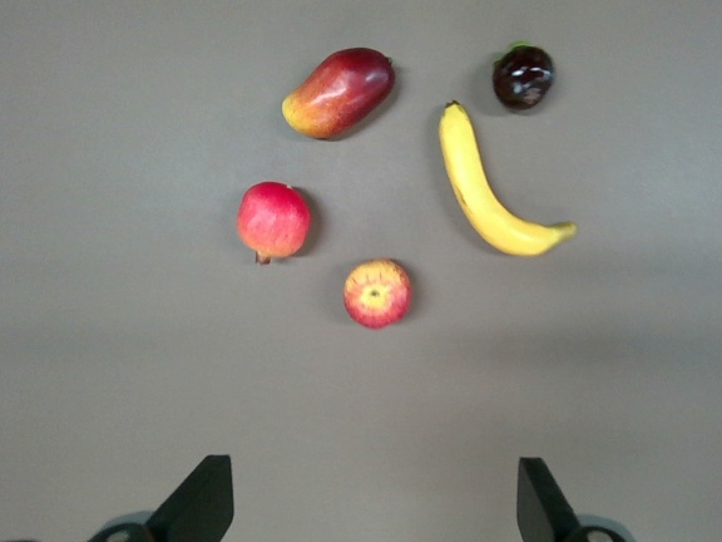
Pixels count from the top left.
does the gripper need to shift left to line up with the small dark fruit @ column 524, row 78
no
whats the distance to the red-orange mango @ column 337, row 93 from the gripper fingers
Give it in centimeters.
Around 41.7 cm, I'd say.
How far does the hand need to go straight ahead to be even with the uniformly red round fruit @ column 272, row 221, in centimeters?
It's 33.4 cm.
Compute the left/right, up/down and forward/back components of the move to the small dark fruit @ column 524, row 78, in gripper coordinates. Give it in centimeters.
Measured from the fingertips in the gripper's frame, the small dark fruit @ column 524, row 78 lies 12.6 cm to the right, 24.9 cm up and 32.9 cm forward.
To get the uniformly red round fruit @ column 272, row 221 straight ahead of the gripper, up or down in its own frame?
To aim directly at the uniformly red round fruit @ column 272, row 221, the end effector must shift, in its own frame, up.
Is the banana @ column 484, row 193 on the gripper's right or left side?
The answer is right.
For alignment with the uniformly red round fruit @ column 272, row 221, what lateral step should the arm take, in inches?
For the uniformly red round fruit @ column 272, row 221: 4.9 in to the left.
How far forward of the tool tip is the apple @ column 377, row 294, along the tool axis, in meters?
0.343 m along the approach axis.
